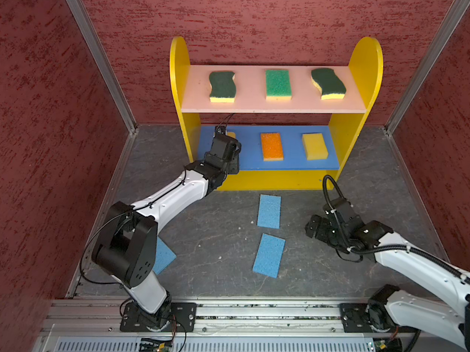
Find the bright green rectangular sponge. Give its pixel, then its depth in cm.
(278, 87), 73.2 cm
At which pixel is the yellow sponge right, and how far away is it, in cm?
(316, 148), 94.1 cm
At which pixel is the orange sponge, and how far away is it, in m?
(272, 144), 0.959 m
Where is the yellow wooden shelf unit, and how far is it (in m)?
(179, 57), 0.640 m
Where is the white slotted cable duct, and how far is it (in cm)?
(64, 346), 72.5 cm
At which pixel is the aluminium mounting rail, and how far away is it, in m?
(61, 316), 0.780 m
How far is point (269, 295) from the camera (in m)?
0.81
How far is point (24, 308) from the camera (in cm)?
68.7
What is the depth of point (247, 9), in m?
0.86
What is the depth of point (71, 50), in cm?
86.4
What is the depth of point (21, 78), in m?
0.67
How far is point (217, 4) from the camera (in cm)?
84.9
